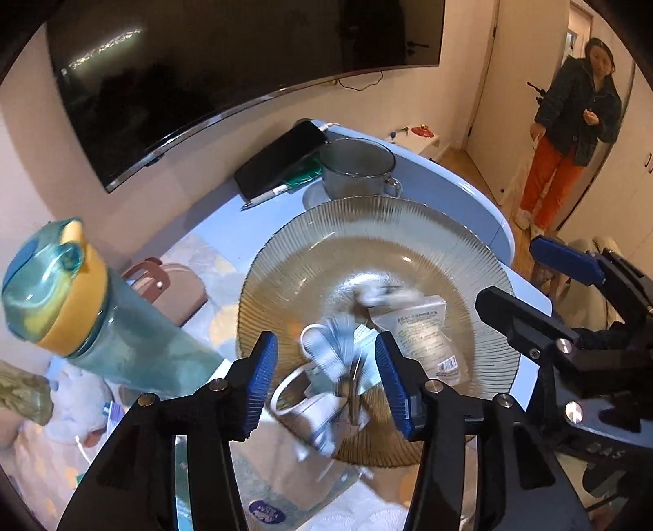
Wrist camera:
**Question:** For my depth test, please say which of the counter at column 445, row 184 and the surface at column 424, row 393 is the farther object. Answer in JSON.
**Answer:** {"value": "counter at column 445, row 184"}

**Question:** How far away does the surface at column 422, row 248 sit from the point where this was shot? Report lengths in cm. Answer in JSON.
**Answer:** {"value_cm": 28}

**Question:** depth of the surface at column 141, row 155
Report lengths in cm. Answer in JSON.
**Answer:** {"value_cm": 18}

**Question:** Depth to the surface at column 418, row 148, please. Report lengths in cm. Answer in JSON.
**Answer:** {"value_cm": 77}

